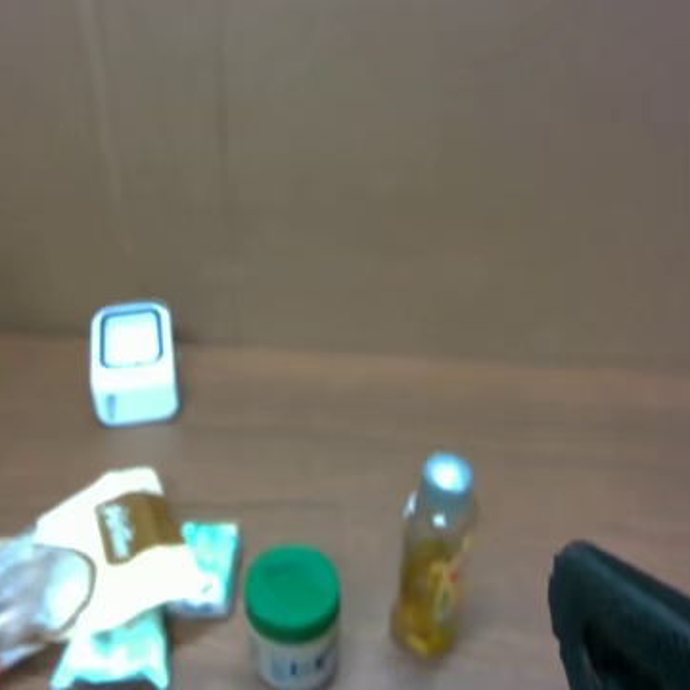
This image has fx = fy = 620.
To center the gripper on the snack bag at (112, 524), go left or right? left
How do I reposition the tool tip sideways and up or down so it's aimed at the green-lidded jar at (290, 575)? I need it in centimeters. right by 2.3, down by 24.5
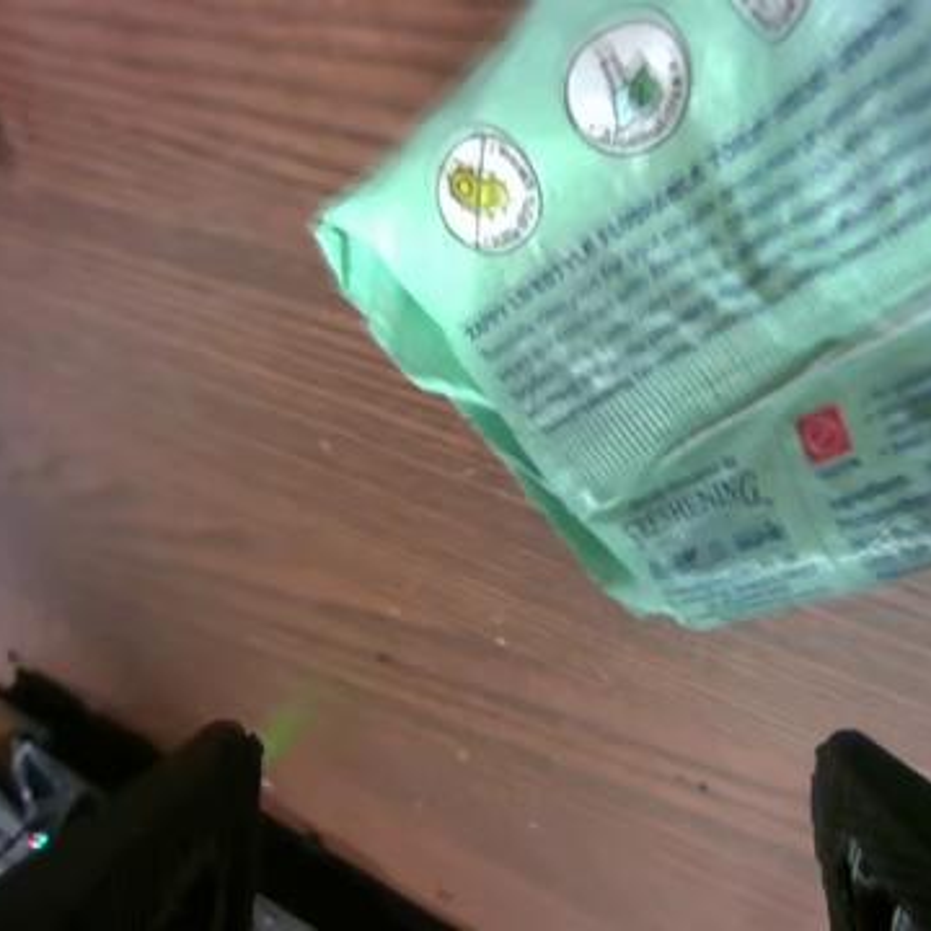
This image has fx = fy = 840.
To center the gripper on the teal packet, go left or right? right
